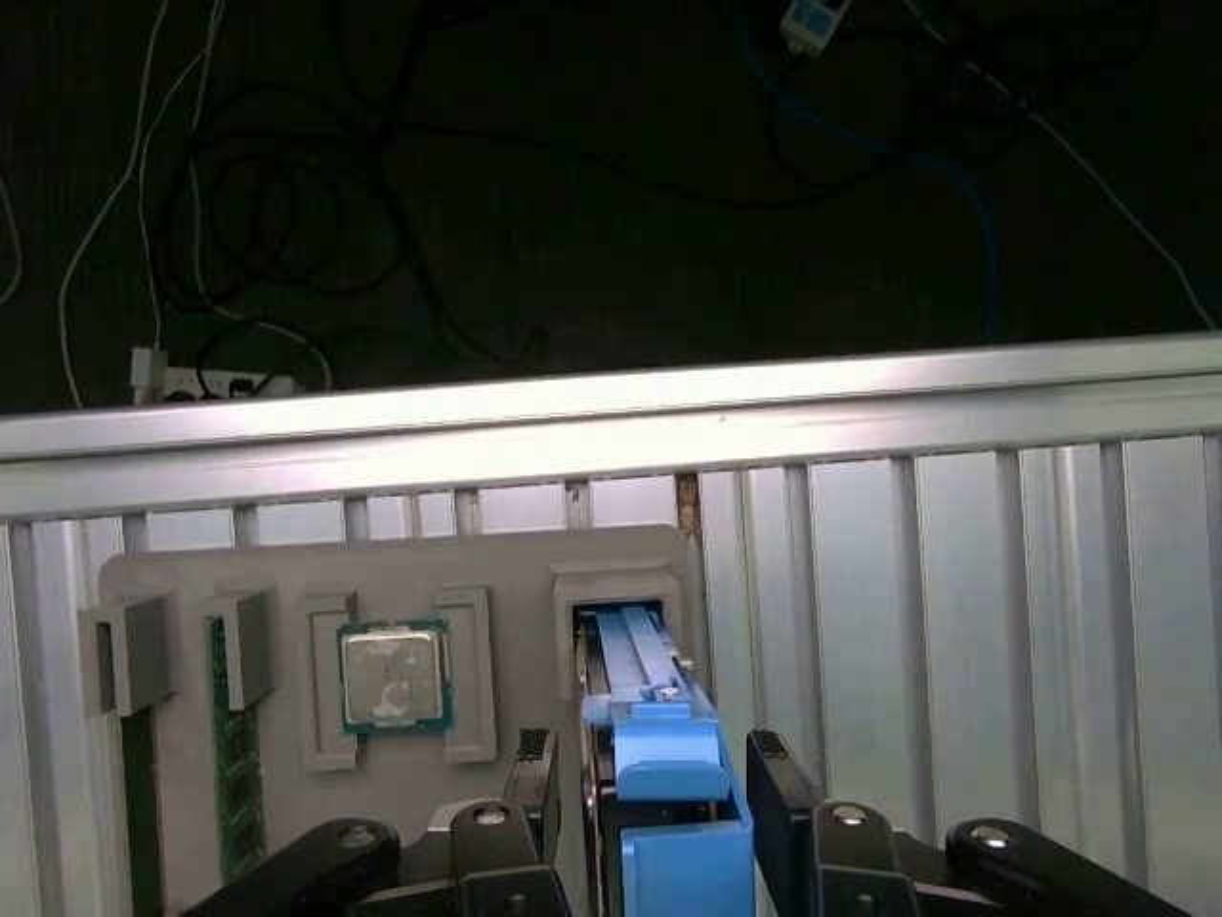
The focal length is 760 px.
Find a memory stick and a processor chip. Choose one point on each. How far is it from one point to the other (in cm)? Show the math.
Memory stick: pixel (235, 747), depth: about 24.6 cm
Processor chip: pixel (396, 677), depth: about 25.1 cm
Offset across the image: about 5.6 cm
Depth offset = 25.1 - 24.6 = 0.5 cm
Straight-line distance = sqrt(offset across the image^2 + depth offset^2) = sqrt(5.6^2 + 0.5^2) = 5.6 cm
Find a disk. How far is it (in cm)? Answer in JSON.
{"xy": [673, 791], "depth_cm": 12.3}
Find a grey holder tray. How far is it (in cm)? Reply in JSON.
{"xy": [289, 575], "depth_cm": 26.2}
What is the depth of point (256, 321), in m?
1.10
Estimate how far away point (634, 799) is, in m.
0.12
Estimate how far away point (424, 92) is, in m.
1.09
